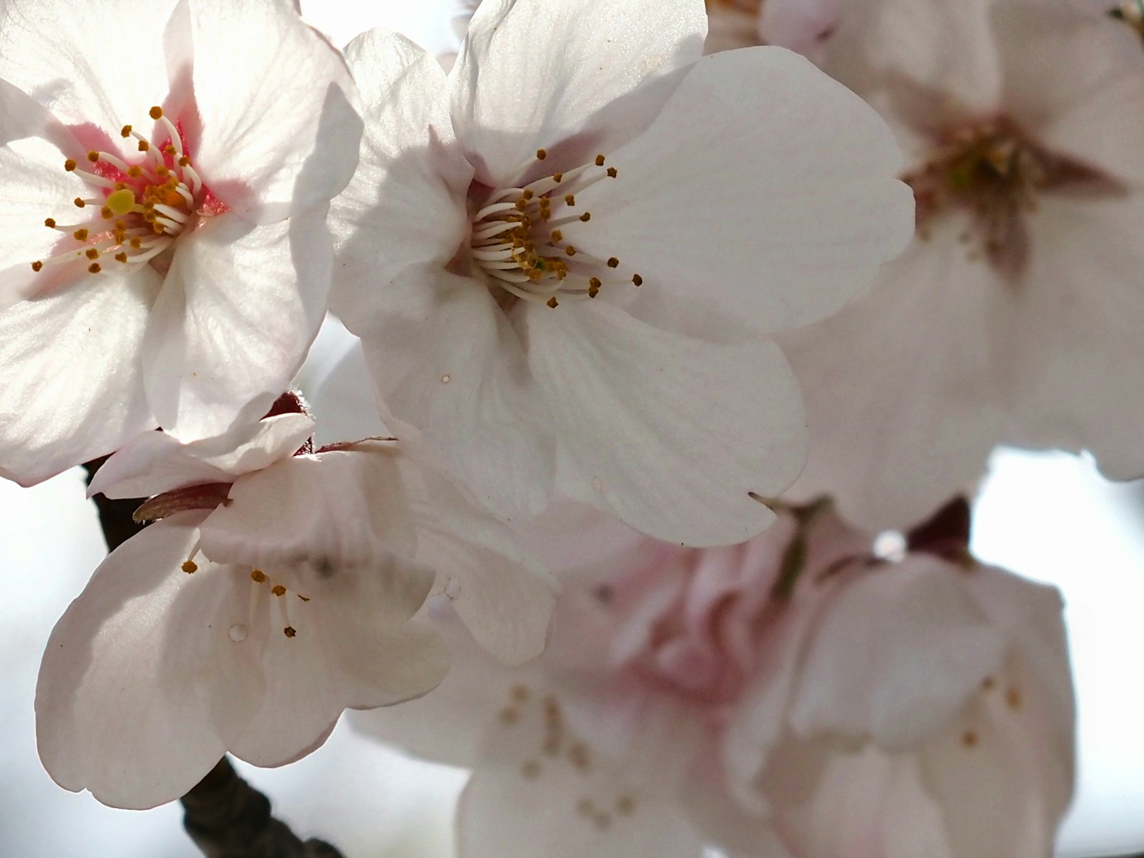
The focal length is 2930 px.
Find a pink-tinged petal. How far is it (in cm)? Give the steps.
Pixel: (750, 200)
Edges: (538, 311), (893, 142)
Size in the image = √((893 − 538)² + (311 − 142)²) = 393 px
Actual size ≈ 2.1 cm
Depth = focal length × actual size / size in the image = 2930 × 2.1 / 393 = 15.7 cm
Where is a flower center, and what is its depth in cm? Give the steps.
Pixel: (130, 200)
Edges: (36, 273), (191, 150)
Size in the image = √((191 − 36)² + (273 − 150)²) = 198 px
Actual size ≈ 1.1 cm
Depth = focal length × actual size / size in the image = 2930 × 1.1 / 198 = 16.3 cm
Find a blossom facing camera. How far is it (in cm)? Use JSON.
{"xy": [605, 238], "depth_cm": 16.0}
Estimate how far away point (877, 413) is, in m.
0.177
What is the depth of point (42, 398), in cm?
15.1
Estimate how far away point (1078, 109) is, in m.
0.179
